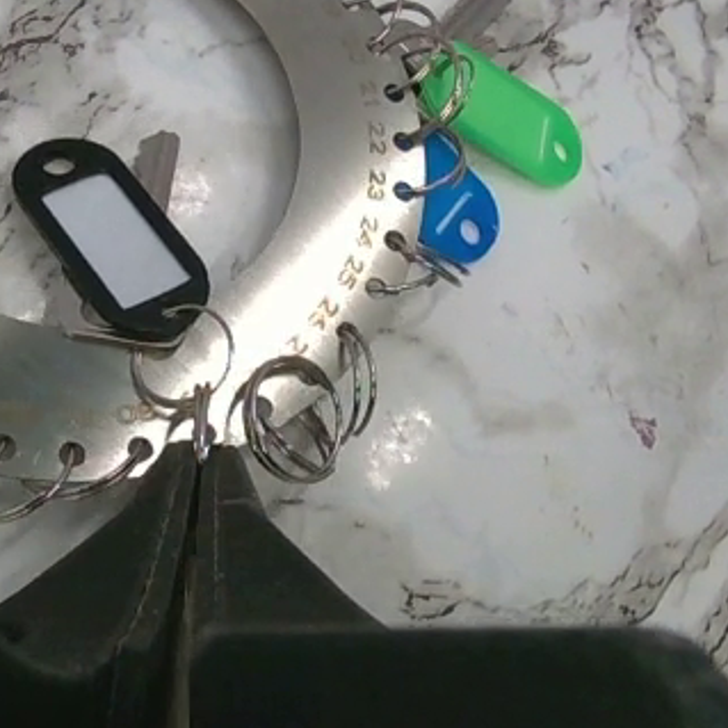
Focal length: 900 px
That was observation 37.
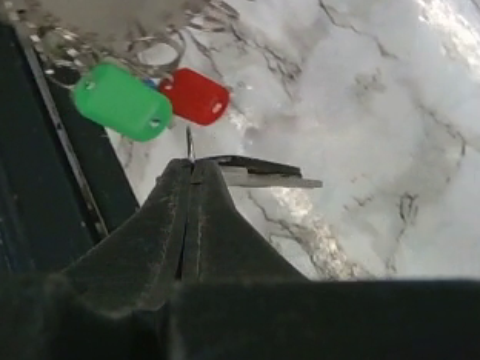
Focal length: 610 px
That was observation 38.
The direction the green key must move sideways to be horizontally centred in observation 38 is right.
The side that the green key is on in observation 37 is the right.
